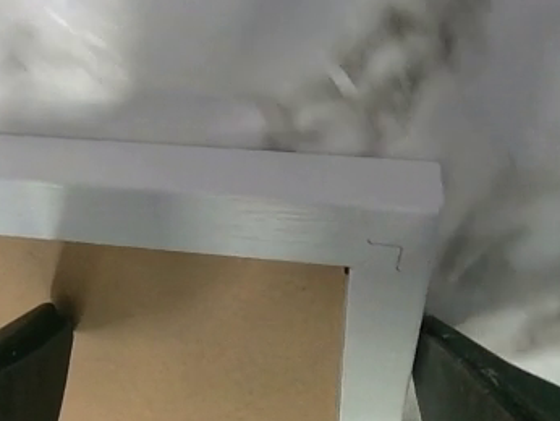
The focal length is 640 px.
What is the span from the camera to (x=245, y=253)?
12.1cm

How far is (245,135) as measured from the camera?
120mm

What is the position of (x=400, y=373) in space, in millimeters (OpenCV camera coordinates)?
(26, 36, 137)

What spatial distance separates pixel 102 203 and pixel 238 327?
0.046 meters

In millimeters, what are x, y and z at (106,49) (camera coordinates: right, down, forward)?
(-31, -28, 113)

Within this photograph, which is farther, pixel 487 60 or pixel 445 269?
pixel 445 269

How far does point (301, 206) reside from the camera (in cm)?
11.3

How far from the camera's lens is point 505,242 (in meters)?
0.127

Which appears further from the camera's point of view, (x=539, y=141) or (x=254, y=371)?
(x=254, y=371)

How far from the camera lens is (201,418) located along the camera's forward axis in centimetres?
16.7

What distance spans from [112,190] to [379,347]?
0.207 feet

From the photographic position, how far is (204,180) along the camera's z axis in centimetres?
11.6

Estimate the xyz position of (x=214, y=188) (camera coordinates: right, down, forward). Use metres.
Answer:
(-0.012, -0.004, 0.114)

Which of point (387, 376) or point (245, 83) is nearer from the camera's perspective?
point (245, 83)

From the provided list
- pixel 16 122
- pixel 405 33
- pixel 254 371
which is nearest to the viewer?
pixel 405 33

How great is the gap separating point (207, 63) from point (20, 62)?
3.6 centimetres

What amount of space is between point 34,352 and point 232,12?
0.261 feet

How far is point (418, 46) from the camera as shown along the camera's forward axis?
0.343ft

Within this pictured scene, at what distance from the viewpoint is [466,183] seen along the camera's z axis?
0.120 meters

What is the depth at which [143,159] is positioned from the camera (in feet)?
0.396

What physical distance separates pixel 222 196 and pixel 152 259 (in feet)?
0.101

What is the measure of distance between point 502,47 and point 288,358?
8.3 centimetres

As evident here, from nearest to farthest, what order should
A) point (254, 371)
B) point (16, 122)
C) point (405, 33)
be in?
point (405, 33) < point (16, 122) < point (254, 371)
